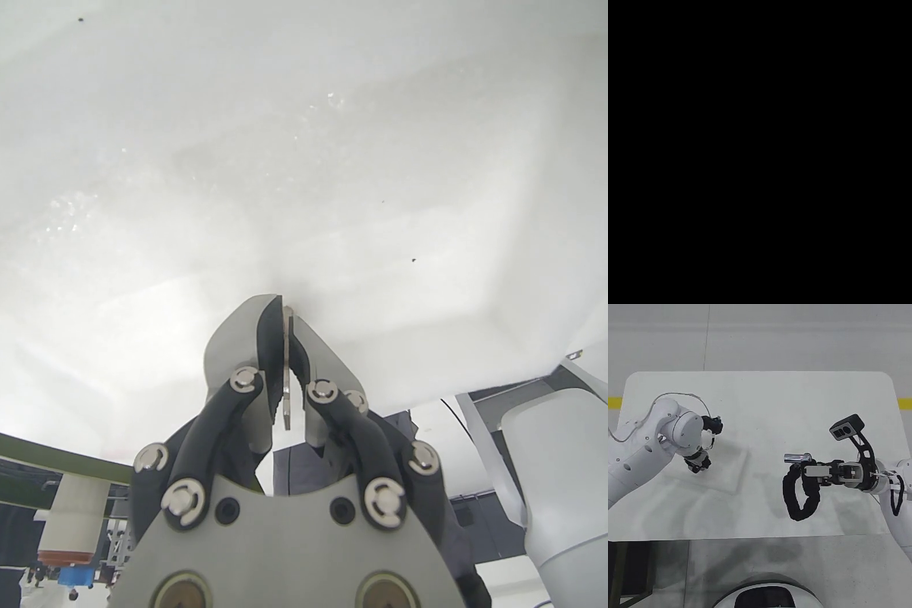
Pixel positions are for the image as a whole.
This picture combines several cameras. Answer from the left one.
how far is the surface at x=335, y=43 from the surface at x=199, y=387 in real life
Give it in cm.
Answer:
17.0
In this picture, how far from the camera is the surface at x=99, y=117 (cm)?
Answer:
7.7
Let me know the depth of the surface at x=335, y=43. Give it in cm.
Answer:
7.4
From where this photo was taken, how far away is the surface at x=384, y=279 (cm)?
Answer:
12.8
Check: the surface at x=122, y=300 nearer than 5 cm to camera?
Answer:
No.
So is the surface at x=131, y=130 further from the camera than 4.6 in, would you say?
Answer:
No.
